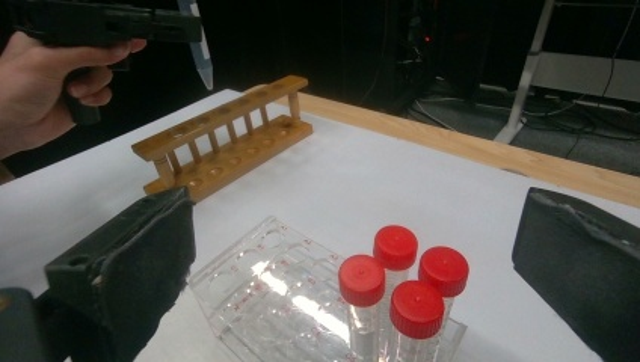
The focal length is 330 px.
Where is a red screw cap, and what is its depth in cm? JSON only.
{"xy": [361, 273], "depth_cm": 14.4}
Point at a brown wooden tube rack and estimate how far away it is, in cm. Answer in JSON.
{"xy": [215, 169], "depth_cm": 42.4}
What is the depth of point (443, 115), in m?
1.836
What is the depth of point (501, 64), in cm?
196.1
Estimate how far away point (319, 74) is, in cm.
173.3
